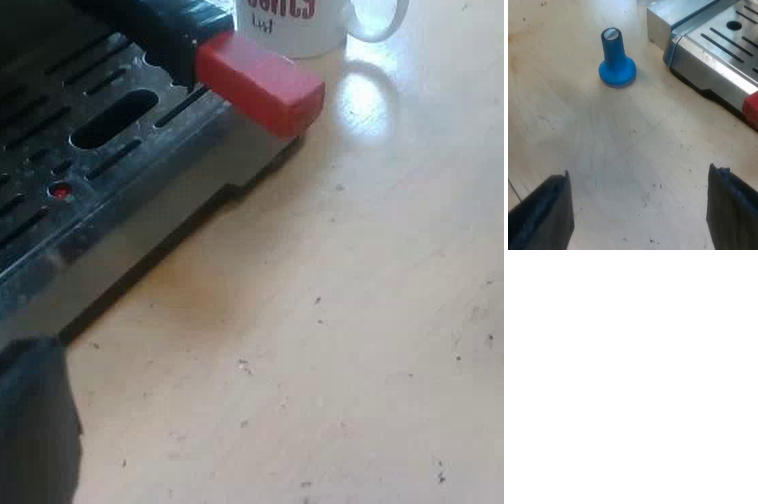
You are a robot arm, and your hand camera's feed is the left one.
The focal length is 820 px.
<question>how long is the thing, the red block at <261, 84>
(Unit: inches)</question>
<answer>2.0 inches.</answer>
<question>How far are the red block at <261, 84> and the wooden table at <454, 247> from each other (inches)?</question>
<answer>7.6 inches.</answer>
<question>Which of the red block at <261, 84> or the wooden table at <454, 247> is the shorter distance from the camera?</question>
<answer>The red block.</answer>
